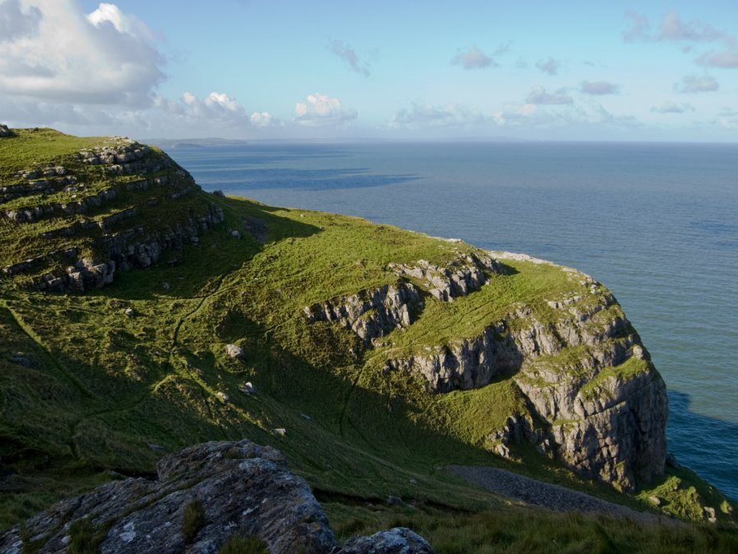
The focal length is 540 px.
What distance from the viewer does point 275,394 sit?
6710 cm

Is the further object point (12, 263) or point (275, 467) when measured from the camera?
point (12, 263)

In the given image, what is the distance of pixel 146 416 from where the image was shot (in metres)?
48.6

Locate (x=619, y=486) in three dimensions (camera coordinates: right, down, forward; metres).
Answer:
(33.84, 28.34, 72.35)

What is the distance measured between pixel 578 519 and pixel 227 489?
39.9ft

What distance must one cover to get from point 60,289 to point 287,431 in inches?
1474

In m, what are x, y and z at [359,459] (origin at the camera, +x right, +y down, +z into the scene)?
(-0.98, 19.00, 55.83)

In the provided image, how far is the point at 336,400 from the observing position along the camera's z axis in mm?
71048

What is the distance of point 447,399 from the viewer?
2968 inches

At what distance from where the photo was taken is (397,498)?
147ft

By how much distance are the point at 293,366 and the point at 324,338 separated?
7461 mm

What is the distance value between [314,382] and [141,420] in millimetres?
27725

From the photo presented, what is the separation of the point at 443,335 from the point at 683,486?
3764 centimetres

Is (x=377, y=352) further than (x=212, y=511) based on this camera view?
Yes

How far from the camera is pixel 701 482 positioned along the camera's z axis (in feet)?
242

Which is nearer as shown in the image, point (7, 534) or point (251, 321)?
point (7, 534)

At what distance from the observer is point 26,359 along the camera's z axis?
51.0 meters

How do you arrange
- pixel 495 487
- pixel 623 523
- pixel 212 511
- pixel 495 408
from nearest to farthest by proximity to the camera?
pixel 212 511, pixel 623 523, pixel 495 487, pixel 495 408

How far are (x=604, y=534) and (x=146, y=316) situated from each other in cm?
6474

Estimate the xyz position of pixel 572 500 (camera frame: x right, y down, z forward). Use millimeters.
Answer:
(23691, 26040, 62368)

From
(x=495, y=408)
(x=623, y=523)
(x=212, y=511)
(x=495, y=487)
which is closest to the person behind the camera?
(x=212, y=511)

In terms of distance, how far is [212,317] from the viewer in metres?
73.6

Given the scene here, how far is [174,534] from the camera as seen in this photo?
15535 mm
